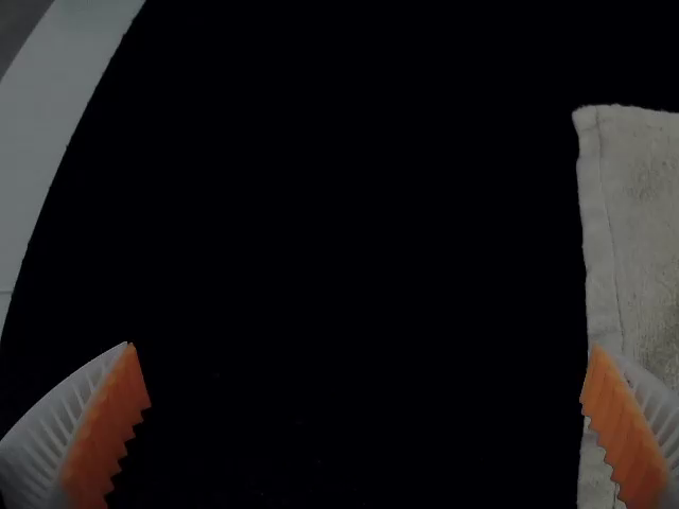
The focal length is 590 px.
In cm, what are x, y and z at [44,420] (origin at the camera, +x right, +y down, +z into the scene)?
(-6.2, 2.9, 9.0)

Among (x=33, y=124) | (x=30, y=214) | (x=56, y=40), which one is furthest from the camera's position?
(x=56, y=40)

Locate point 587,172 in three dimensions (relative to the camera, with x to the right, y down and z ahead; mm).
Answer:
(96, -41, 241)

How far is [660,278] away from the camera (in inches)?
8.18

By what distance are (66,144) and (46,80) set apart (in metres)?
0.131

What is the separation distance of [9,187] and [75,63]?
5.44 inches

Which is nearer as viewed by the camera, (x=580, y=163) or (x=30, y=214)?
(x=580, y=163)

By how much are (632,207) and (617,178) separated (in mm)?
16

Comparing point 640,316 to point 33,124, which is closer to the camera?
point 640,316

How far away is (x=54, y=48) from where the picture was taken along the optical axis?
0.457 metres

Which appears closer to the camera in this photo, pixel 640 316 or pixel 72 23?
pixel 640 316

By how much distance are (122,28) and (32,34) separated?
0.192 meters

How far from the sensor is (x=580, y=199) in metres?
0.235

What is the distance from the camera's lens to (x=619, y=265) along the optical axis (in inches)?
8.47

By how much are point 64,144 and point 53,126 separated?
0.037 m

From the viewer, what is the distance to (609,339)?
0.201 metres

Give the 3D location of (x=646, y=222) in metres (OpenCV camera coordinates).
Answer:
(0.117, -0.018, 0.222)

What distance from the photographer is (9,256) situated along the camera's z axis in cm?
31.3

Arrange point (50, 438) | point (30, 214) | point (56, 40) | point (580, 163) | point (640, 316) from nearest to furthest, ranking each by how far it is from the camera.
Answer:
1. point (50, 438)
2. point (640, 316)
3. point (580, 163)
4. point (30, 214)
5. point (56, 40)

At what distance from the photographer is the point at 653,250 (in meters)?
0.214

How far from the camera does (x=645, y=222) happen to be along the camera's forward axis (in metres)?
0.222

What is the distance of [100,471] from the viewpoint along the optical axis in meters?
0.095

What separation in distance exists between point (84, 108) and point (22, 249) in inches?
4.89
